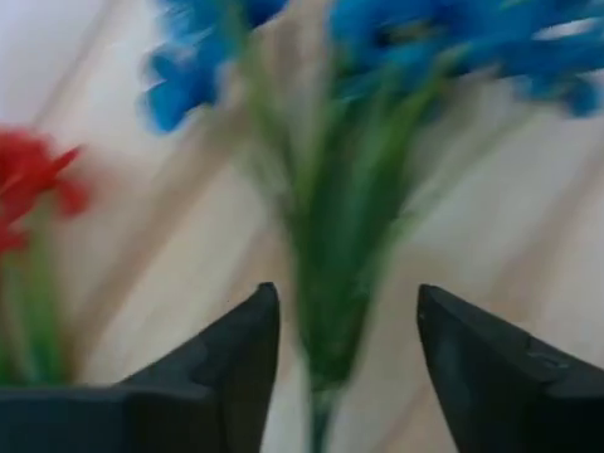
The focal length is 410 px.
**Give me the range from the camera to pixel <205, 243>. Tell me briefly.**
That's 162 mm.

**Estimate depth: pixel <476, 301>. Tell me briefly.**
The camera is 151 mm from pixel <476, 301>.

**Estimate how far from the lens pixel <267, 180> is. Tell me briefly.**
It's roughly 158 mm from the lens.

**Using depth, how far is pixel <307, 376> from pixel <267, 180>? Tell me briefly.**
roughly 77 mm

**please estimate depth for pixel <307, 376>
Tell me briefly.**
Roughly 157 mm.

**how about pixel <287, 43>, is it farther than 100 mm from the camera
Reply YES or NO.**
YES

